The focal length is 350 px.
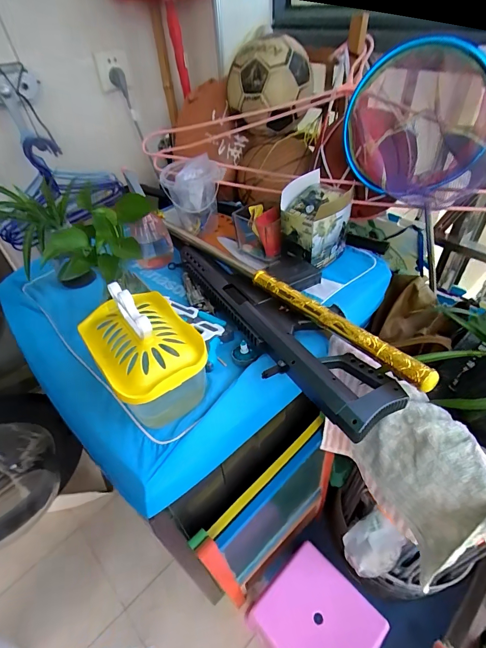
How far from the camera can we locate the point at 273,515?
866 mm

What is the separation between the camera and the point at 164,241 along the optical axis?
2.541ft

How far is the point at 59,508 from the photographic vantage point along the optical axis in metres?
1.20

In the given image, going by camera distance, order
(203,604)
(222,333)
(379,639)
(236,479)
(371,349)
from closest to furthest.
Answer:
(371,349) → (222,333) → (236,479) → (379,639) → (203,604)

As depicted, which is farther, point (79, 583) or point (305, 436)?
point (79, 583)

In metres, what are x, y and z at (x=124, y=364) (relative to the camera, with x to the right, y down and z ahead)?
(-0.144, 0.049, 0.423)

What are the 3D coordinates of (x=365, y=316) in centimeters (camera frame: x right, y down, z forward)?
(22.8, -1.4, 64.6)

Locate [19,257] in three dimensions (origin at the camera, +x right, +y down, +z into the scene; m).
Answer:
(-0.585, -0.174, 0.914)

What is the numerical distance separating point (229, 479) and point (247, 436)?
17.2 cm

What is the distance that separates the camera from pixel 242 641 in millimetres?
958

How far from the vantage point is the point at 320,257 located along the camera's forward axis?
2.214 feet

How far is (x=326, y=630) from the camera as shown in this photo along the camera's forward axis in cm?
78.0

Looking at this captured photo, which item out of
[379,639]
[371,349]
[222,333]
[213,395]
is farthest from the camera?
[379,639]

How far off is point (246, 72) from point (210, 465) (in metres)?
0.81

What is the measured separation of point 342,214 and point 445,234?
0.39m

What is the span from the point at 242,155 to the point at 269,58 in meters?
0.22

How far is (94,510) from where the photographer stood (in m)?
1.22

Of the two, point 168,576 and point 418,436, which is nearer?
point 418,436

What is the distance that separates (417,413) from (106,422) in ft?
1.41

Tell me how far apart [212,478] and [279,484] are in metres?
0.12

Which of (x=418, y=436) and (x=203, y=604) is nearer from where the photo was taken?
(x=418, y=436)

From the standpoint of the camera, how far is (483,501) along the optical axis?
406 mm

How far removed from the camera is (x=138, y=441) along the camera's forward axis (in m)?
0.47
